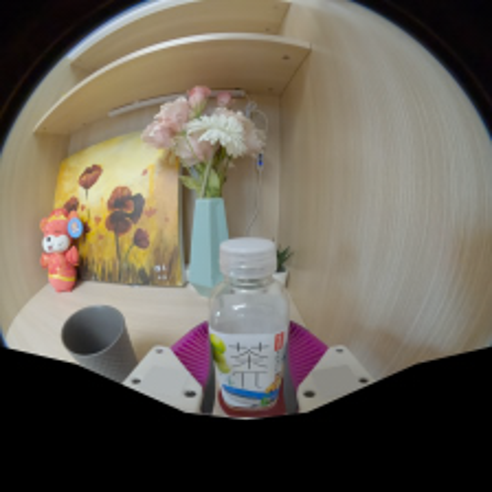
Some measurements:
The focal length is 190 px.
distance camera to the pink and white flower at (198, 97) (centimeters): 24.8
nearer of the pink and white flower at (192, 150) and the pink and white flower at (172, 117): pink and white flower at (172, 117)
